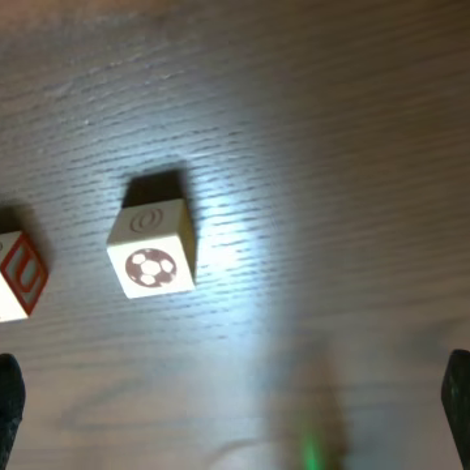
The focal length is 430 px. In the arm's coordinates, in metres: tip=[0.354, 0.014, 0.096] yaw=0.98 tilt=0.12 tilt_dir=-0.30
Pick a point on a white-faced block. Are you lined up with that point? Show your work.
White-faced block: at (152, 243)
Spot straight below the gripper: (217, 186)
Gap right in the picture ~ -0.026 m
Gap up in the picture ~ -0.011 m
Picture right, in the arm's axes = (cos(yaw), sin(yaw)) = (cos(0.98), sin(0.98)) = (0.557, 0.830)
Picture up, in the arm's axes = (-sin(yaw), cos(yaw)) = (-0.830, 0.557)
Move = gap right * picture right + gap up * picture up = -0.026 * (0.557, 0.830) + (-0.011) * (-0.830, 0.557) = (-0.005, -0.028) m
Target = tip + move = (0.354, 0.014) + (-0.005, -0.028) = (0.349, -0.014) m
Length of the move = sqrt((-0.005)**2 + (-0.028)**2) = 0.028 m
Lined up (within 0.02 m)? 0.028 >= 0.02, so no
